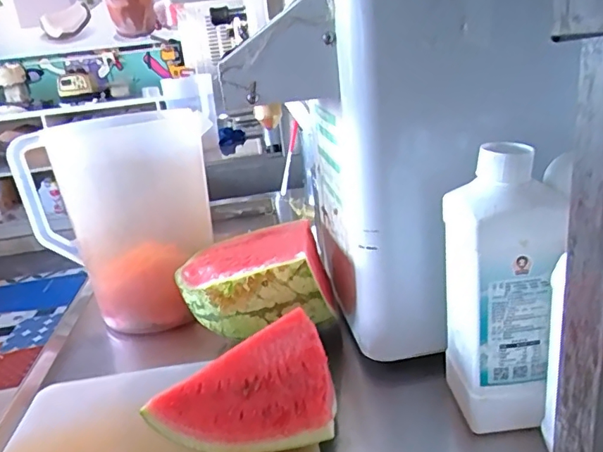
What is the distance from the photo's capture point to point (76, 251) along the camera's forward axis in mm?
660

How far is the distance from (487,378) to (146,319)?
1.403 feet

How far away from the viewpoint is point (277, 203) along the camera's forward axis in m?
1.205

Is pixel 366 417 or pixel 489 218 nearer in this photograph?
pixel 489 218

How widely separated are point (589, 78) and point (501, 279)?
20.5cm

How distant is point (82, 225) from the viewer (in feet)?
2.052

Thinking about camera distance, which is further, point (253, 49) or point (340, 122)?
point (340, 122)

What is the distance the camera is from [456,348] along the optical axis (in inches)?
17.36

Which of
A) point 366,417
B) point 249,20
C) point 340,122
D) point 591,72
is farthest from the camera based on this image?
point 249,20

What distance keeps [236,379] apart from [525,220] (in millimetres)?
261

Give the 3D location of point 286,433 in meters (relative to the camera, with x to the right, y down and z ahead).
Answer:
(-0.012, 0.169, 0.409)

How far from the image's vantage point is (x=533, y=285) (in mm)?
383

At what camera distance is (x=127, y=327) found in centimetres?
65.9

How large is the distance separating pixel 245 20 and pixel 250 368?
158.4 centimetres

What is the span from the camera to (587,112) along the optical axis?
0.683 ft

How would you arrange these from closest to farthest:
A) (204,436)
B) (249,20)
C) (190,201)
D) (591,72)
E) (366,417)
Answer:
1. (591,72)
2. (204,436)
3. (366,417)
4. (190,201)
5. (249,20)

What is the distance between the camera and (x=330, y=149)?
53.4 cm

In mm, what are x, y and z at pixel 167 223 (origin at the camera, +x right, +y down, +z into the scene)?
(-179, -3, 670)

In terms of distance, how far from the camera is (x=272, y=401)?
415 millimetres

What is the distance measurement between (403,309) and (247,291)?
0.159m

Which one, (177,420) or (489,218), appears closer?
(489,218)

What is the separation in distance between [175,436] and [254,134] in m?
2.175

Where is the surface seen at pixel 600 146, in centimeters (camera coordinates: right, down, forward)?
(11.9, -3.2, 20.0)
